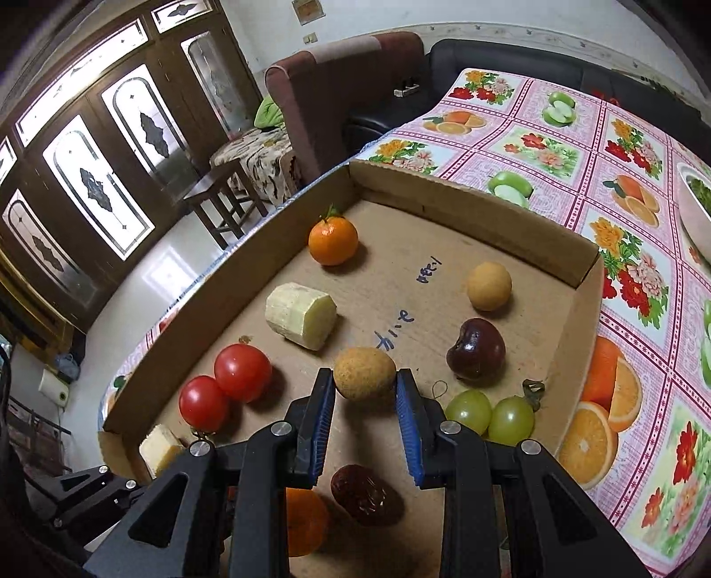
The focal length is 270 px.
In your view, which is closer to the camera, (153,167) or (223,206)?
(223,206)

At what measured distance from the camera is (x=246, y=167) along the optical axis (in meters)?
1.581

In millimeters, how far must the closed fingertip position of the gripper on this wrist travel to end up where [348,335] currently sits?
35

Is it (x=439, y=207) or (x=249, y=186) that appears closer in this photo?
(x=439, y=207)

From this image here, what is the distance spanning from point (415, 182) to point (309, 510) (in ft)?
0.660

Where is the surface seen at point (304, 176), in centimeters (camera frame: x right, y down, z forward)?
(-31.3, -69.2, 132.8)

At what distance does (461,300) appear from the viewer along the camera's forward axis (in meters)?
0.152

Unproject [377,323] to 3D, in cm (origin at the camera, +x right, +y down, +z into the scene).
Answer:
(0.8, 1.0, 15.7)

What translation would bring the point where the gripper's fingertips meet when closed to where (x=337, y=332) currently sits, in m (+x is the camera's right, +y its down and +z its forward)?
(-0.016, -0.021, 0.030)

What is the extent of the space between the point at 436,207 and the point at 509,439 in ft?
0.505

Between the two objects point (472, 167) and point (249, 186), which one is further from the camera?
point (249, 186)

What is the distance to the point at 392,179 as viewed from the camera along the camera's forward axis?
0.189 meters

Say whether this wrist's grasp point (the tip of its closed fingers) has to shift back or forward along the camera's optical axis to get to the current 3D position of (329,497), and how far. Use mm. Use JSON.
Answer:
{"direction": "back", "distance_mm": 21}

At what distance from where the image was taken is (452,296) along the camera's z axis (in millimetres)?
155

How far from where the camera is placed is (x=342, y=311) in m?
0.166

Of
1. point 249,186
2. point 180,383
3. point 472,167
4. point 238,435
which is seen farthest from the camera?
point 249,186

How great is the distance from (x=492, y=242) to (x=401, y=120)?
1.120 meters

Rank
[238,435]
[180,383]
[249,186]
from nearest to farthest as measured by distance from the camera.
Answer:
[238,435]
[180,383]
[249,186]

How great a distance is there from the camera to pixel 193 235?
203.0 centimetres

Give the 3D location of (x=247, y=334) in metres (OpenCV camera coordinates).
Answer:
(-0.078, 0.019, 0.174)

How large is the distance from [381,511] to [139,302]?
2.509 m

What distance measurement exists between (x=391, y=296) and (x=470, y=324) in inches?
2.20

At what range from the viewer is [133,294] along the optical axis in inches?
73.23

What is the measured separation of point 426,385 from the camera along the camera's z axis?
0.131 meters

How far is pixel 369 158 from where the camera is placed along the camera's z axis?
274mm

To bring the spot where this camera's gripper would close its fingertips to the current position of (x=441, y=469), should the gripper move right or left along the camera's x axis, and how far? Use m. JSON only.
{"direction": "right", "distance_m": 0.021}

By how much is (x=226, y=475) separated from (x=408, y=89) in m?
1.580
